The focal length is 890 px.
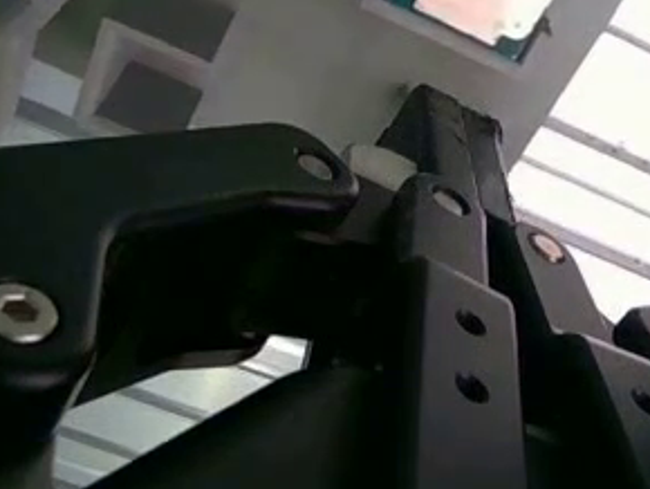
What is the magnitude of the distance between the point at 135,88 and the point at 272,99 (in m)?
0.045

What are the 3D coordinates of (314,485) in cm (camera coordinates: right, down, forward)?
(-0.1, 2.0, 7.5)

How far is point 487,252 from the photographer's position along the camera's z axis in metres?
0.130

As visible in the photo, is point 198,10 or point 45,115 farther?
point 45,115

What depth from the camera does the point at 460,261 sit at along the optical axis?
0.366 feet

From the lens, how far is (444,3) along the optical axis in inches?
10.26

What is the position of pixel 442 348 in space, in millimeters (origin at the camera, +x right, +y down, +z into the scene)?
(11, 10, 86)

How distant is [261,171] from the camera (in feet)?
0.352

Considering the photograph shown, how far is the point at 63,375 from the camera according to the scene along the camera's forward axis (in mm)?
70

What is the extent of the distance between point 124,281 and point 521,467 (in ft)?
0.146

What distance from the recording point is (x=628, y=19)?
0.277m

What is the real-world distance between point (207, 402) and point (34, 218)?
326mm

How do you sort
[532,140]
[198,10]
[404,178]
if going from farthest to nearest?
[532,140]
[198,10]
[404,178]

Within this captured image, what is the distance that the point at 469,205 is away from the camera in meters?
0.128

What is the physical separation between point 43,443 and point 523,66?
22.5 centimetres

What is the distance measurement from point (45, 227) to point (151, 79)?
0.717ft

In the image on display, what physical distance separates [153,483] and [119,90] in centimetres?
22.7

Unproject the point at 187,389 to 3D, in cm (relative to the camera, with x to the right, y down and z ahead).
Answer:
(-5.9, 6.2, 39.6)

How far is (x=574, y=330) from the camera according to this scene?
108mm

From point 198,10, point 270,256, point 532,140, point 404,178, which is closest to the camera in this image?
point 270,256

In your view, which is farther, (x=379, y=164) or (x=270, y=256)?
(x=379, y=164)

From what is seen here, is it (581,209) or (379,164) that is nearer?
(379,164)

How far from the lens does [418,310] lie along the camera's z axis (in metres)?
0.091
